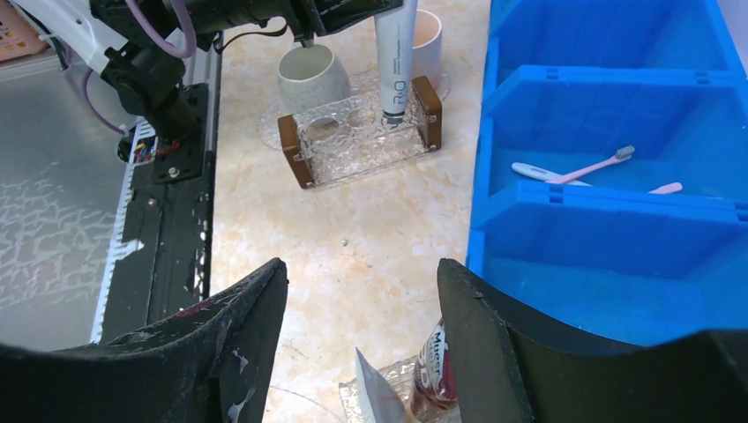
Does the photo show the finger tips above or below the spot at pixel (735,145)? Below
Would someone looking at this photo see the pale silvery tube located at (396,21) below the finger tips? No
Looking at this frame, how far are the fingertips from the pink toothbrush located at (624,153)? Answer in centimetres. 41.3 cm
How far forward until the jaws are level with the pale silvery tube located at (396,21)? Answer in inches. 11.6 in
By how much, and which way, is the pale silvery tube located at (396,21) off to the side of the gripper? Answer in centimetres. Right: 2.6 cm
